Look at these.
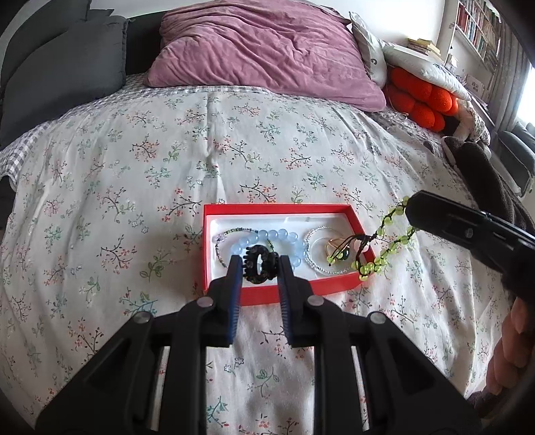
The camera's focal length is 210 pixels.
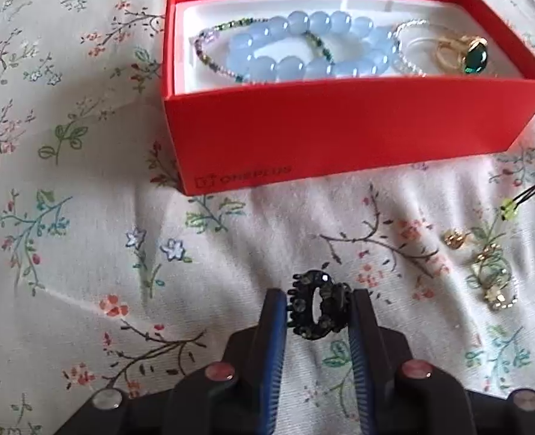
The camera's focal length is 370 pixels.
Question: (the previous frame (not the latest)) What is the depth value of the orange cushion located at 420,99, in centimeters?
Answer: 61.0 cm.

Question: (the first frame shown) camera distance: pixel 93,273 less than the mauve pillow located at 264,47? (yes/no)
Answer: Yes.

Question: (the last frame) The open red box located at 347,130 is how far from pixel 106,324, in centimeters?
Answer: 12.0 cm.

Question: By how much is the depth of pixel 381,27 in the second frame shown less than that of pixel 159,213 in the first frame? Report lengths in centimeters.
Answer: 8.6 cm.

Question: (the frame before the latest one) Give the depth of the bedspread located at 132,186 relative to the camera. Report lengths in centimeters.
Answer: 25.6 cm.

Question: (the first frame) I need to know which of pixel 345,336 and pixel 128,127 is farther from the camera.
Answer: Pixel 128,127.

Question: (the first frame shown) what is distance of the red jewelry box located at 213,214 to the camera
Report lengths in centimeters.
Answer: 21.6 cm.

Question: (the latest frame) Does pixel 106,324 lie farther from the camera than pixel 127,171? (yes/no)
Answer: No.

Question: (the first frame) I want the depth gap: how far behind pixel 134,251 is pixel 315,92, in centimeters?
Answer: 34.3 cm.

